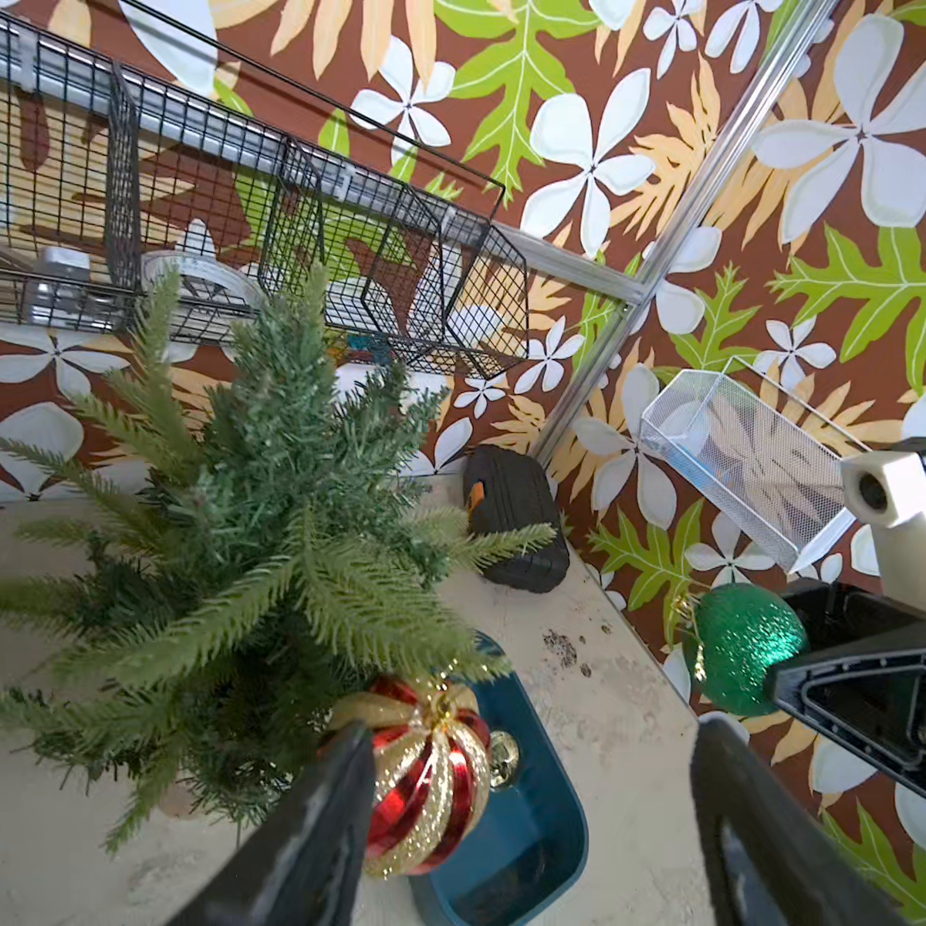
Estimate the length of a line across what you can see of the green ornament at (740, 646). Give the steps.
Physical span ≈ 5.5 cm
Opposite edges: (713, 701), (769, 591)
Apparent span = sqrt((769 - 713)^2 + (701 - 591)^2) = 123 px
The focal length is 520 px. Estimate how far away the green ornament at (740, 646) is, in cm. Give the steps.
Distance = focal length * physical span / apparent span = 520 * 5.5 / 123 = 23.3 cm
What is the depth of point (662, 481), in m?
0.872
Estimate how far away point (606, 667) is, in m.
0.748
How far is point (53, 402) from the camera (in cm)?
48.5
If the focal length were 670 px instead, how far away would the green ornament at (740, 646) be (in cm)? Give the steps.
Distance = focal length * physical span / apparent span = 670 * 5.5 / 123 = 30.0 cm
